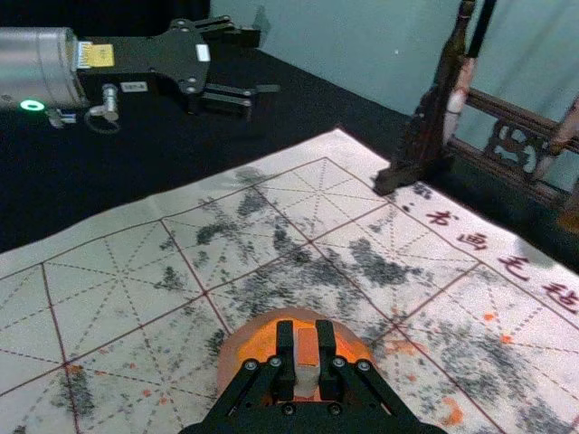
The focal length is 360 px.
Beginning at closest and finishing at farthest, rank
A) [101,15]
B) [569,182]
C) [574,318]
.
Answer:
[574,318] < [569,182] < [101,15]

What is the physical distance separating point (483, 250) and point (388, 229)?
79 mm

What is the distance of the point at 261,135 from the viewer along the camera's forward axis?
1.479 feet

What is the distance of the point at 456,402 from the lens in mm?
208

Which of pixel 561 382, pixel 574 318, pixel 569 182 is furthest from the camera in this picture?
pixel 569 182

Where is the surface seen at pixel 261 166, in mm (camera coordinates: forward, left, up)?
(398, 28, 56)

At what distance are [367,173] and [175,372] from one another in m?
0.270

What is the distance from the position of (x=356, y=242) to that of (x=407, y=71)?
0.926 ft

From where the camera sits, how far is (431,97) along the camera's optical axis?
1.013ft

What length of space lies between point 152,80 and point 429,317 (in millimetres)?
268

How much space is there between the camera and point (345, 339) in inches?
8.73

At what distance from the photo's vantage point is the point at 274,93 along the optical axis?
275 millimetres

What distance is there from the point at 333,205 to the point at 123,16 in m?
0.696

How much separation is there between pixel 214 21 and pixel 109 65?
9.9 centimetres

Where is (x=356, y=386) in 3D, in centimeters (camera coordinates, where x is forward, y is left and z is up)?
(13.4, -2.6, -6.4)

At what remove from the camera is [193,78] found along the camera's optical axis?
0.267 m

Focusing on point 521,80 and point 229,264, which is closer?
point 229,264

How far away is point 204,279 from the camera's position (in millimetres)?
277

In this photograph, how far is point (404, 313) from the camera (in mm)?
255

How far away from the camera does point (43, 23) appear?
0.689 m

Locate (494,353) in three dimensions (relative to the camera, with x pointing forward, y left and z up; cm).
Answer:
(23.0, -13.5, -8.9)

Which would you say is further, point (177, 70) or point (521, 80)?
point (521, 80)

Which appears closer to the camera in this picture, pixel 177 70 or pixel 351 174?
pixel 177 70
